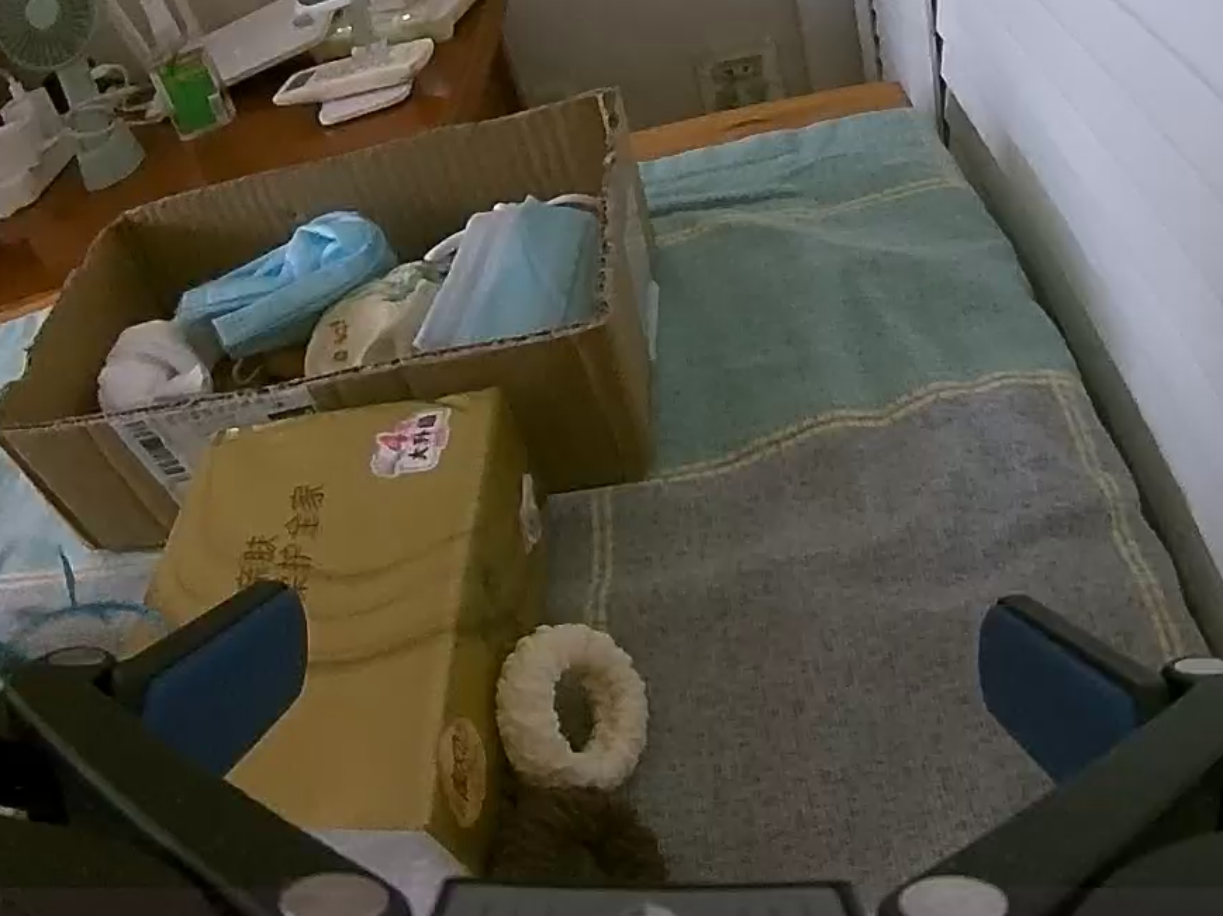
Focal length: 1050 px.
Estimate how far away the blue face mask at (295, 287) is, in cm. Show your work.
Physical span ≈ 7.5 cm
Endpoints: (213, 334), (385, 237)
Span in pixels = √((385 - 213)² + (334 - 237)²) = 197 px
Depth = focal length · physical span / span in pixels = 1050 · 7.5 / 197 = 40.0 cm
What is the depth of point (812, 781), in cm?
22.8
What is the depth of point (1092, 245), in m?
0.326
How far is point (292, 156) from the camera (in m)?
0.744
